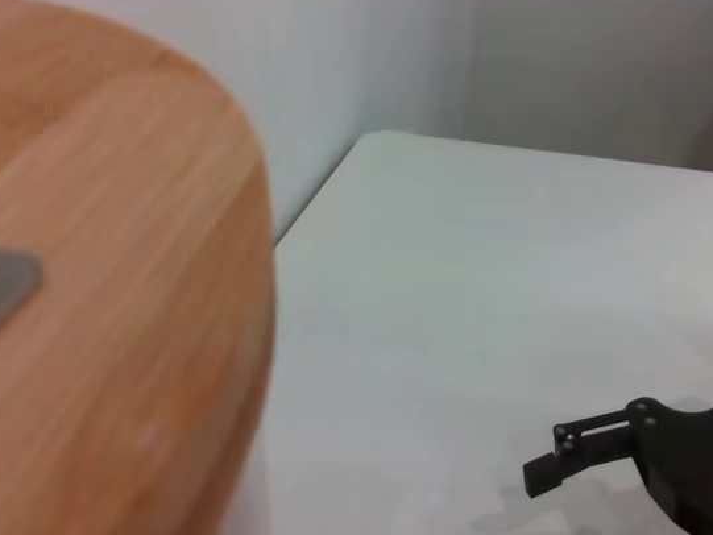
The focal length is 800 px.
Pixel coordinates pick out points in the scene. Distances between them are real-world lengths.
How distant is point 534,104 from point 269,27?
74.8 centimetres

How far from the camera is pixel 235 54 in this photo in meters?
0.529

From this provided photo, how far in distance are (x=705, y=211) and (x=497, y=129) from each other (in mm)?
627

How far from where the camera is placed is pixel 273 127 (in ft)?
1.996

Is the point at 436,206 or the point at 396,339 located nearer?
the point at 396,339

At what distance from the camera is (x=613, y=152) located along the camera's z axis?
4.080 feet

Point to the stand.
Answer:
[92,309]

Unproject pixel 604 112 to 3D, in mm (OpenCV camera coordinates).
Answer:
(372, -233, 1210)

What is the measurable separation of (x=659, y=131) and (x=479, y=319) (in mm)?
783

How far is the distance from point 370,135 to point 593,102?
1.754ft

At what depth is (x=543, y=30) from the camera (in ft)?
3.811

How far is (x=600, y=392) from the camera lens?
0.494 meters

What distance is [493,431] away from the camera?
0.469m

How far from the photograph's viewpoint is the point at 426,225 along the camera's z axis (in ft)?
2.176

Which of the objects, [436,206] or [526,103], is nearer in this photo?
[436,206]

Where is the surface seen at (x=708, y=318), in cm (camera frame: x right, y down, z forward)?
(24.3, 3.5, 55.4)

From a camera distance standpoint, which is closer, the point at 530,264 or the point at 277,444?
the point at 277,444

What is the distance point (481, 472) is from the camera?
44.3cm
